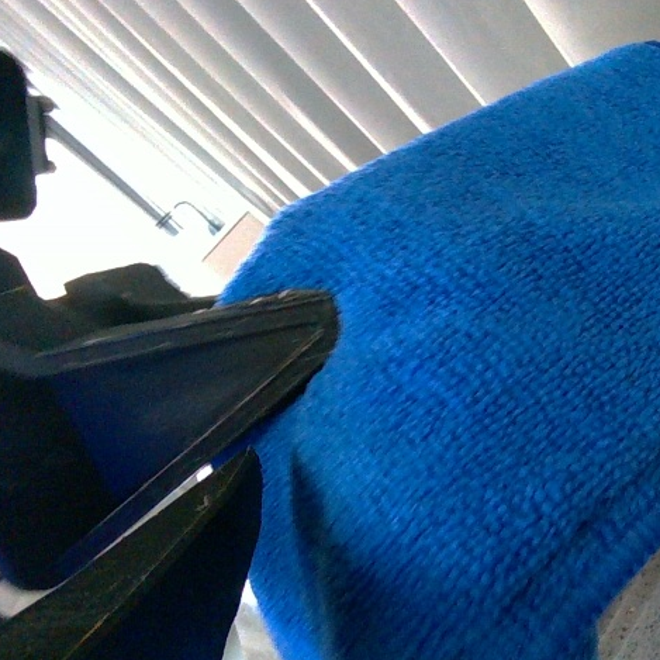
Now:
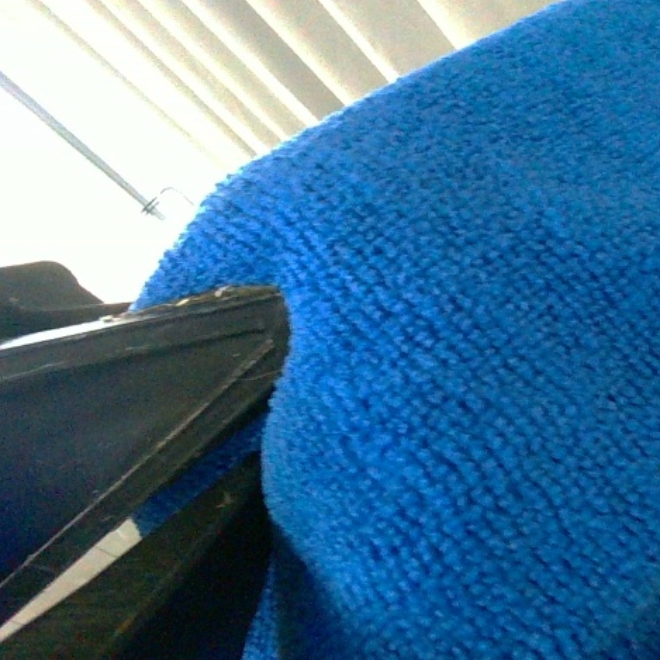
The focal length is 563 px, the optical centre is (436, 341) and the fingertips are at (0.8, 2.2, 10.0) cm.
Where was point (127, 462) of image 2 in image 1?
[213, 418]
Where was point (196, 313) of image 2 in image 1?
[265, 309]
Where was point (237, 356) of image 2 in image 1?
[295, 342]
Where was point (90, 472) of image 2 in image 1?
[184, 425]
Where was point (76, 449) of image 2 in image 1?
[174, 409]
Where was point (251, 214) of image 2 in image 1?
[312, 236]
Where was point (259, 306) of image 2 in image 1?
[313, 305]
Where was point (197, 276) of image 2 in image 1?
[267, 281]
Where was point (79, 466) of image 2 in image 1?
[176, 421]
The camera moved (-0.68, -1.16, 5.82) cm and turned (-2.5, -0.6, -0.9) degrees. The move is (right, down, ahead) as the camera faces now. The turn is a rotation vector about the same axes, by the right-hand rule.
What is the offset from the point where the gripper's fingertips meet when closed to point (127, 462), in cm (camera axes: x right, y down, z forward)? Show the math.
Match in image 1: (213, 418)
Lens distortion: small
Corrected for the turn = (213, 418) rotated by (2.5, 0.6, 0.9) degrees = (220, 389)
Parallax in x = 220 - 127 = 93 px
Pixels from centre = 220 - 436 = -216 px
Depth = (focal length * move right - pixels from centre * move ahead) / parallax = (563 * (-0.68) - (-216) * 5.82) / 93 = (-382.84 - (-1257.12)) / 93 = 874.28 / 93 = 9.4 cm
Right of the camera = (x - centre x) * depth / focal length = (127 - 436) * 9.4 / 563 = -5.2 cm
Down from the camera = (y - centre y) * depth / focal length = (462 - 341) * 9.4 / 563 = 2.0 cm
Offset = (right, down, depth) - fingertips = (-5.2, 2.0, 9.4) - (0.8, 2.2, 10.0) = (-6.0, -0.2, -0.6) cm
Between the fingers? no
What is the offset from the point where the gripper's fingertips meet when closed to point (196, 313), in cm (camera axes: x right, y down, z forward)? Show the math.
Match in image 1: (265, 309)
Lens distortion: small
Corrected for the turn = (265, 309) rotated by (2.5, 0.6, 0.9) degrees = (272, 282)
Parallax in x = 272 - 196 = 76 px
Pixels from centre = 272 - 436 = -164 px
Depth = (focal length * move right - pixels from centre * move ahead) / parallax = (563 * (-0.68) - (-164) * 5.82) / 76 = (-382.84 - (-954.48)) / 76 = 571.64 / 76 = 7.5 cm
Right of the camera = (x - centre x) * depth / focal length = (196 - 436) * 7.5 / 563 = -3.2 cm
Down from the camera = (y - centre y) * depth / focal length = (313 - 341) * 7.5 / 563 = -0.4 cm
Offset = (right, down, depth) - fingertips = (-3.2, -0.4, 7.5) - (0.8, 2.2, 10.0) = (-4.0, -2.6, -2.5) cm
Between the fingers? no
